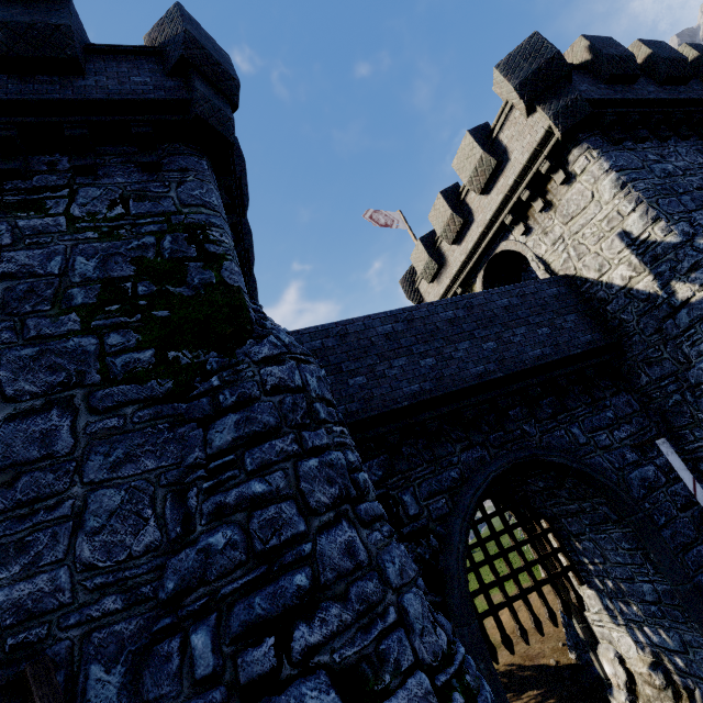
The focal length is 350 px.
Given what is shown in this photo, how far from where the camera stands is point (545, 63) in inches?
392

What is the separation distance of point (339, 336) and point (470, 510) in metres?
4.76

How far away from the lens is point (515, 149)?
1136 centimetres

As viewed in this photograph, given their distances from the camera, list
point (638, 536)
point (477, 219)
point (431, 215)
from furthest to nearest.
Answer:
point (431, 215), point (477, 219), point (638, 536)

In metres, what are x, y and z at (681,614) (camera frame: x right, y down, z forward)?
(7.27, 5.79, 7.74)

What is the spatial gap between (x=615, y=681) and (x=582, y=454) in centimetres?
666

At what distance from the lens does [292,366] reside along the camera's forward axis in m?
4.94

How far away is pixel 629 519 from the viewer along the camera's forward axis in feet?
26.4

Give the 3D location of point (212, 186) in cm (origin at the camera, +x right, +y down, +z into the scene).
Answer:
(-258, -307, 652)

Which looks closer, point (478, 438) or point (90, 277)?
point (90, 277)

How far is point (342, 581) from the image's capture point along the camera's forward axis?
3.51 metres

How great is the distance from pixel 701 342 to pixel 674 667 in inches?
298

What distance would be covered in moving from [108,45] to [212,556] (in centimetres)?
963

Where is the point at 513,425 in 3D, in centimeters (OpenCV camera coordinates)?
(394, 180, 854)

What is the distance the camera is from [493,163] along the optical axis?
11945mm

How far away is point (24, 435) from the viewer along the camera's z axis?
3.93 metres

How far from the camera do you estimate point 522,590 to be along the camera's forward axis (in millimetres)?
9633

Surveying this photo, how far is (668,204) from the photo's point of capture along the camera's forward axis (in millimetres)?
8781

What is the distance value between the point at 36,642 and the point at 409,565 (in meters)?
3.70

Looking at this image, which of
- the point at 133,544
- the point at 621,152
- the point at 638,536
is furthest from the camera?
the point at 621,152

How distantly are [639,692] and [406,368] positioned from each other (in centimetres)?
1030

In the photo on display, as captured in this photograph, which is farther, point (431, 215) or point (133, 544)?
point (431, 215)

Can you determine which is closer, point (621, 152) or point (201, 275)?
point (201, 275)
